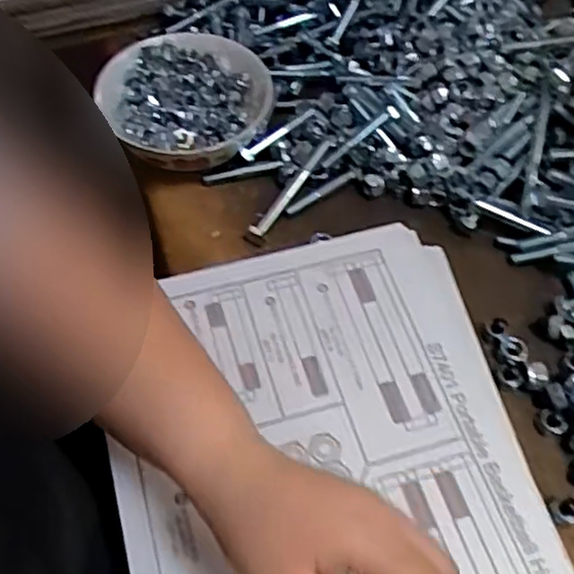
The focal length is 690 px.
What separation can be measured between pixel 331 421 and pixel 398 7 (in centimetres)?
40.3

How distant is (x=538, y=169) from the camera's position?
1.755 ft

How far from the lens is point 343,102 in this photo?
1.899ft

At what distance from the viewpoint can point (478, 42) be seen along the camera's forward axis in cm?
56.2

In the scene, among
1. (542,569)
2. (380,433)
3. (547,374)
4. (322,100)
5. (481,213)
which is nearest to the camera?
(542,569)

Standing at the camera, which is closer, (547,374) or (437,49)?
(547,374)

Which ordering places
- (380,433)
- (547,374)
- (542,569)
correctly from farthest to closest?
(547,374) > (380,433) > (542,569)

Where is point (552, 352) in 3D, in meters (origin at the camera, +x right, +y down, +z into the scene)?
(0.182, 0.045, 0.473)

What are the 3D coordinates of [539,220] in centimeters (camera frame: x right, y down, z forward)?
(19.1, -5.0, 52.5)

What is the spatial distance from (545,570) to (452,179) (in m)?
0.28

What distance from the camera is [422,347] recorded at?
441 millimetres

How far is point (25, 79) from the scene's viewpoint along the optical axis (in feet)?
2.09

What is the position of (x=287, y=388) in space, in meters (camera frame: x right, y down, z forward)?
(0.000, 0.063, 0.424)

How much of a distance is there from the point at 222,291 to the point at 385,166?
0.17m

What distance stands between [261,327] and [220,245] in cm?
10.1

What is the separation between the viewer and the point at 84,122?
2.140ft

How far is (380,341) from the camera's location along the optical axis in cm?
44.7

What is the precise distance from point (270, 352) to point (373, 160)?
0.19 metres

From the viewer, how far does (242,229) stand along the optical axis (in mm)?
525

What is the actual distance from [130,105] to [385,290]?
9.68 inches

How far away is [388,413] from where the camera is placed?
419 millimetres

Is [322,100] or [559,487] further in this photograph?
[322,100]

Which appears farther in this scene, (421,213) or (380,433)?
(421,213)
